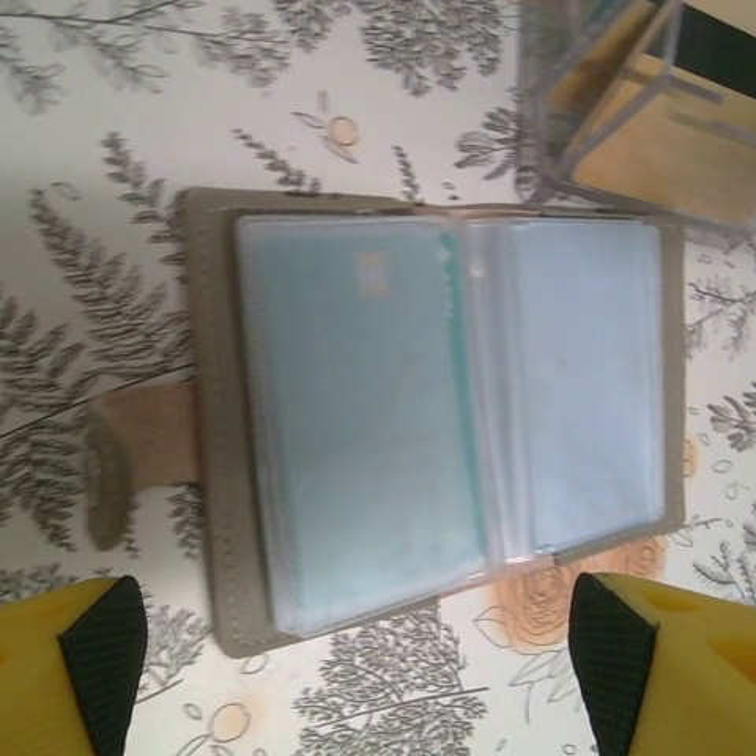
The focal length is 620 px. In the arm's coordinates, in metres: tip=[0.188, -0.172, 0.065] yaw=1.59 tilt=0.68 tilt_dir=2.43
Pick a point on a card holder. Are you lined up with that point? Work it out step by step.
Card holder: pixel (211, 441)
Going straight down, the gripper lands at: (248, 539)
Gap right in the image ≈ -0.008 m
Gap up in the image ≈ 0.022 m
Image right, in the arm's axes = (cos(yaw), sin(yaw)) = (cos(1.59), sin(1.59)) = (-0.019, 1.000)
Image up, in the arm's axes = (-sin(yaw), cos(yaw)) = (-1.000, -0.019)
Move = gap right × image right + gap up × image up = -0.008 × (-0.019, 1.000) + 0.022 × (-1.000, -0.019) = (-0.022, -0.008) m
New position = tip + move = (0.188, -0.172) + (-0.022, -0.008) = (0.166, -0.180) m
Distance to move = √((-0.022)² + (-0.008)²) = 0.023 m
Lined up (within 0.02 m)? 0.023 ≥ 0.02, so no
